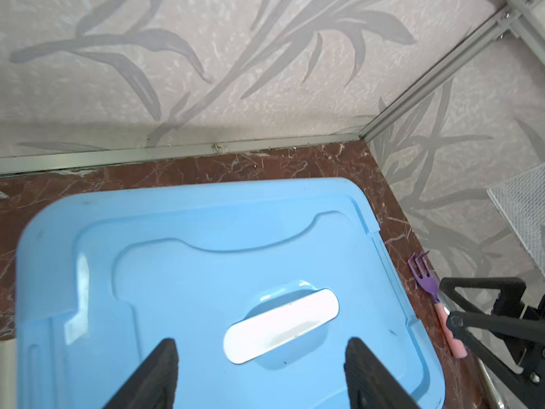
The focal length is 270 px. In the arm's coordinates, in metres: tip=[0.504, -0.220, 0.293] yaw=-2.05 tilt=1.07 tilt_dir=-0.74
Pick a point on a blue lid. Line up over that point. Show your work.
Blue lid: pixel (140, 267)
Going straight down, the gripper lands at: (190, 365)
Offset right in the picture ≈ -0.042 m
Offset up in the picture ≈ 0.054 m
Picture right, in the arm's axes = (cos(yaw), sin(yaw)) = (cos(-2.05), sin(-2.05)) = (-0.461, -0.887)
Picture up, in the arm's axes = (-sin(yaw), cos(yaw)) = (0.887, -0.461)
Move = offset right · picture right + offset up · picture up = -0.042 · (-0.461, -0.887) + 0.054 · (0.887, -0.461) = (0.067, 0.012) m
Target = tip + move = (0.504, -0.220) + (0.067, 0.012) = (0.571, -0.208) m
Distance to move = √(0.067² + 0.012²) = 0.068 m
Lined up before moving (within 0.02 m)? 0.068 ≥ 0.02, so no
